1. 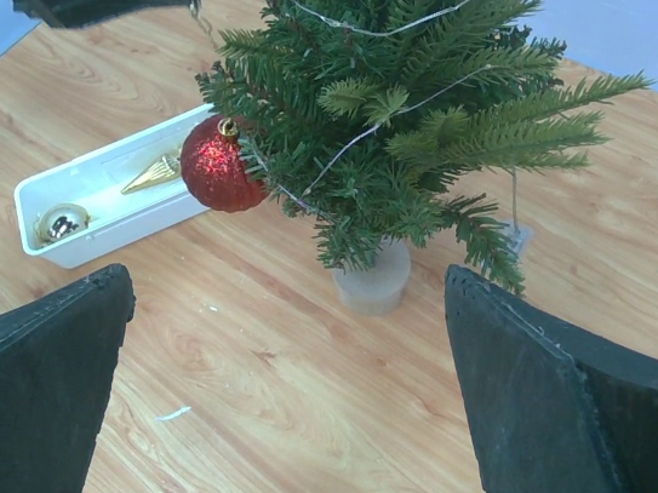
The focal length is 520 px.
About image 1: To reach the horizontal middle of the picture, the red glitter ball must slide right.
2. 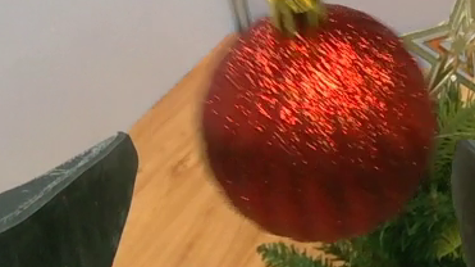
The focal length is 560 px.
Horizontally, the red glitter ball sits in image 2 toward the right.
